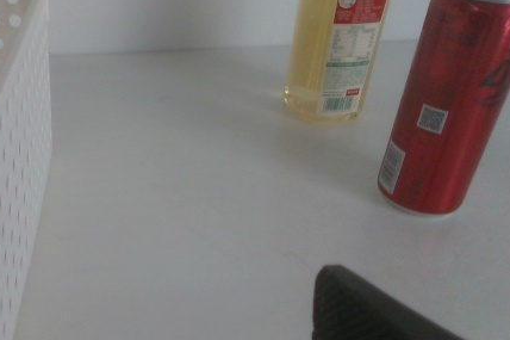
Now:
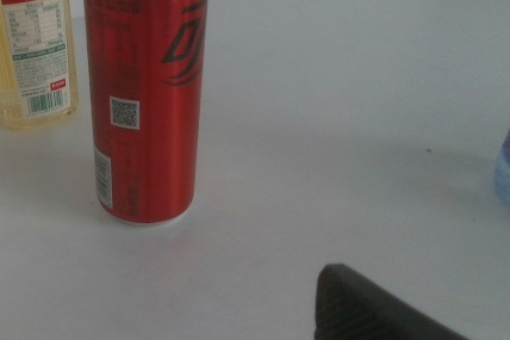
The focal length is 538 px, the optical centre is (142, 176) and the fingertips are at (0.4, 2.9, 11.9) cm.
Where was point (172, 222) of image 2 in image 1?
[439, 218]
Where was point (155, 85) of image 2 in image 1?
[466, 102]
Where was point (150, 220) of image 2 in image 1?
[423, 210]
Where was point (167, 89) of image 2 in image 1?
[475, 107]
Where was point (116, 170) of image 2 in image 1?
[407, 163]
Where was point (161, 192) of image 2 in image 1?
[439, 189]
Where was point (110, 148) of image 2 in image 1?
[408, 144]
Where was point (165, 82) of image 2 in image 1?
[475, 101]
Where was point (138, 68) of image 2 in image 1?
[457, 86]
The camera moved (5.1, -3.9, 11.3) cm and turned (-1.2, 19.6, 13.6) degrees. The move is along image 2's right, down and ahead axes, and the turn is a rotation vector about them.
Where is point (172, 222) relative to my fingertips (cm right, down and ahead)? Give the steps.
In image 1: (439, 218)
Lens distortion: small
Without the rotation = (439, 218) rotated by (1.2, -19.6, -13.6) degrees = (232, 160)
Parallax in y = 160 - 222 = -62 px
Pixels from centre = 160 - 176 = -16 px
Depth = (focal length * move down - pixels from centre * move ahead) / parallax = (538 * (-3.9) - (-16) * 11.3) / (-62) = (-2098.2 - (-180.8)) / (-62) = -1917.4 / (-62) = 30.9 cm
Right of the camera = (x - centre x) * depth / focal length = (172 - 142) * 30.9 / 538 = 1.7 cm
Down from the camera = (y - centre y) * depth / focal length = (222 - 176) * 30.9 / 538 = 2.6 cm
Offset = (right, down, depth) - fingertips = (1.7, 2.6, 30.9) - (0.4, 2.9, 11.9) = (1.3, -0.3, 19.0) cm
Between the fingers? no
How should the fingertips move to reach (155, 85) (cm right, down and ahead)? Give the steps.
In image 1: (466, 102)
Lens distortion: small
Without the rotation = (466, 102) rotated by (1.2, -19.6, -13.6) degrees = (230, 55)
Parallax in x = 230 - 155 = 75 px
Pixels from centre = 230 - 142 = 88 px
Depth = (focal length * move right - pixels from centre * move ahead) / parallax = (538 * 5.1 - 88 * 11.3) / 75 = (2743.8 - 994.4) / 75 = 1749.4 / 75 = 23.3 cm
Right of the camera = (x - centre x) * depth / focal length = (155 - 142) * 23.3 / 538 = 0.6 cm
Down from the camera = (y - centre y) * depth / focal length = (85 - 176) * 23.3 / 538 = -3.9 cm
Offset = (right, down, depth) - fingertips = (0.6, -3.9, 23.3) - (0.4, 2.9, 11.9) = (0.2, -6.8, 11.4) cm
Between the fingers? no
